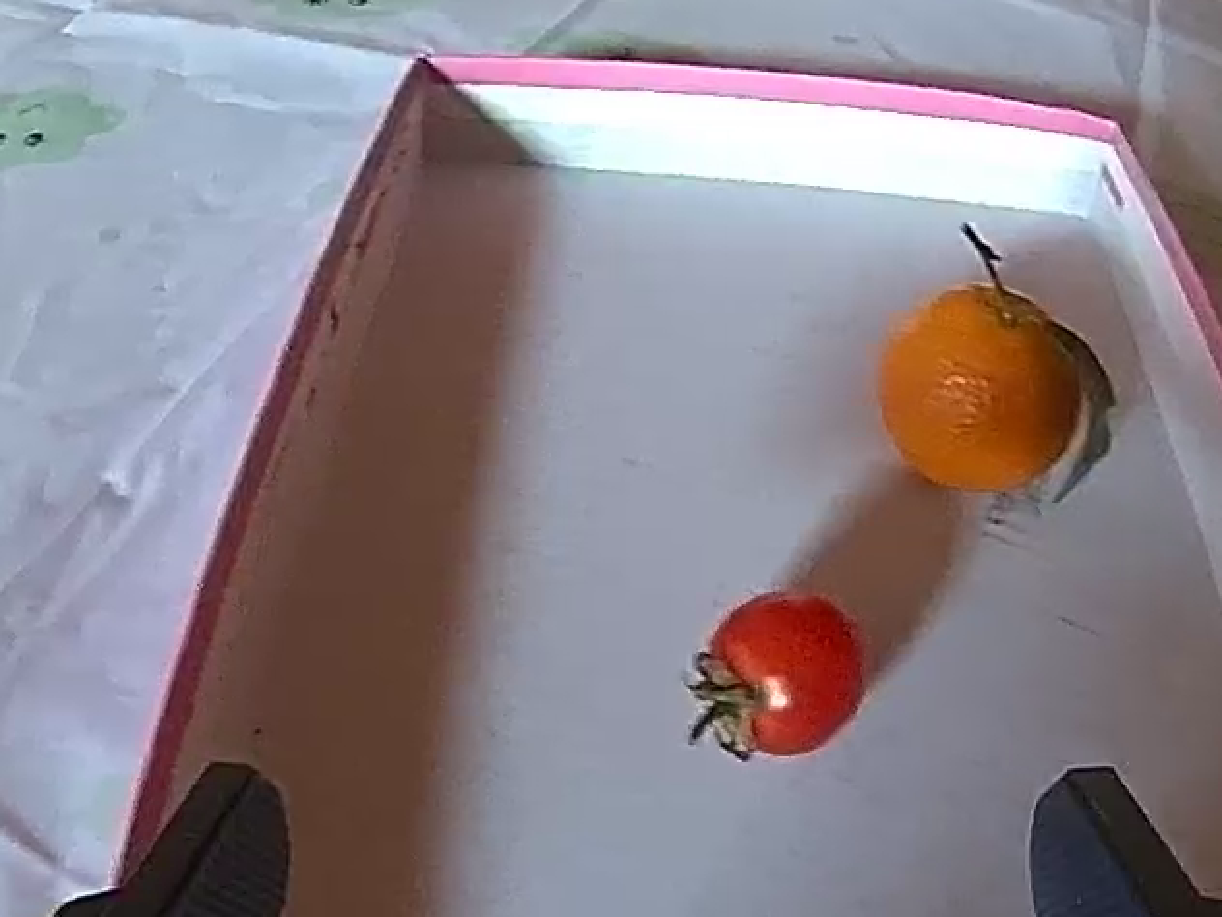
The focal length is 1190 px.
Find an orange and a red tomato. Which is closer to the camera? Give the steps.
Orange: pixel (981, 393), depth ≈ 21.3 cm
Red tomato: pixel (778, 681), depth ≈ 17.8 cm
Comparison: 17.8 < 21.3
Closer to the camera: red tomato
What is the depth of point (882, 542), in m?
0.223
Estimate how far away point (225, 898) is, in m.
0.095
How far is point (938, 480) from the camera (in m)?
0.234
